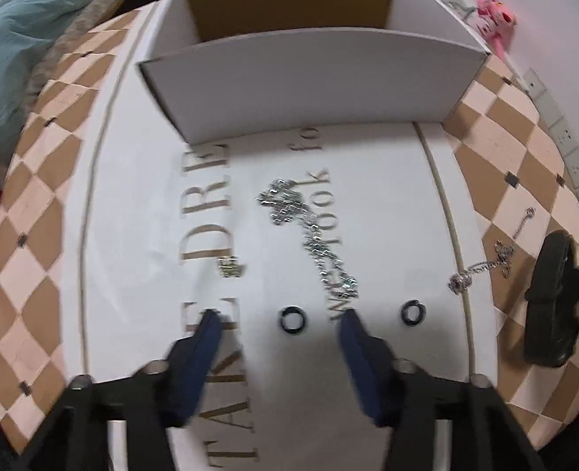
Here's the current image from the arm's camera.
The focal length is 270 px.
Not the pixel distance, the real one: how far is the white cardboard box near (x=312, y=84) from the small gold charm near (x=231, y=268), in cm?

10.1 cm.

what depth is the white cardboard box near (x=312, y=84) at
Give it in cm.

12.1 cm.

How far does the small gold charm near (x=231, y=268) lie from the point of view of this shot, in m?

0.131 m.

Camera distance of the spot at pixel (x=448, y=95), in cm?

13.0 cm.

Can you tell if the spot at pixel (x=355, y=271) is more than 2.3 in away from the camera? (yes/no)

Yes.

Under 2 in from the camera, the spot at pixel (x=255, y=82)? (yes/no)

No.

